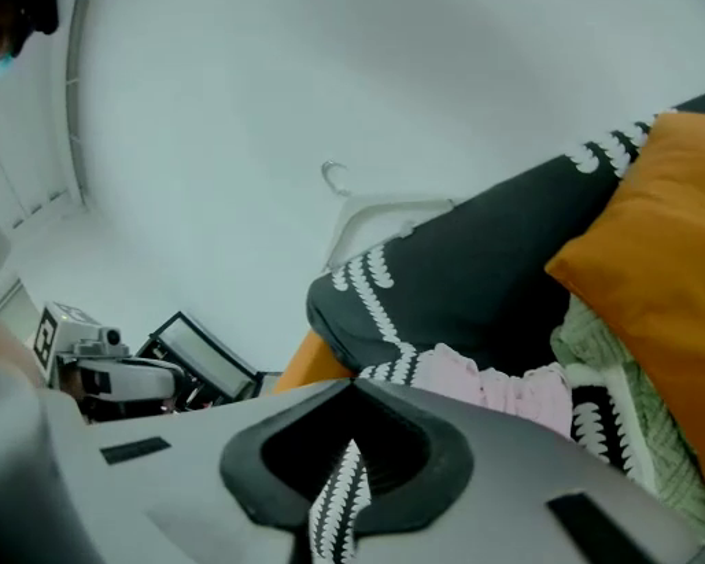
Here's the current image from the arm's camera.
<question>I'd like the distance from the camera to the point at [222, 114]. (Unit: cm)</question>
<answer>41.3 cm.</answer>
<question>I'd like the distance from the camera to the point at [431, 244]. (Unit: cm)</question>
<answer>39.6 cm.</answer>
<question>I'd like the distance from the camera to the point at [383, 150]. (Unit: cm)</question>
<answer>35.4 cm.</answer>
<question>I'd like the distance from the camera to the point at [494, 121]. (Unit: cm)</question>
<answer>24.7 cm.</answer>
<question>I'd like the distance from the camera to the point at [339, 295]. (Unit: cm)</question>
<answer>57.4 cm.</answer>
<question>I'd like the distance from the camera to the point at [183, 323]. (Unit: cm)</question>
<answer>128.1 cm.</answer>
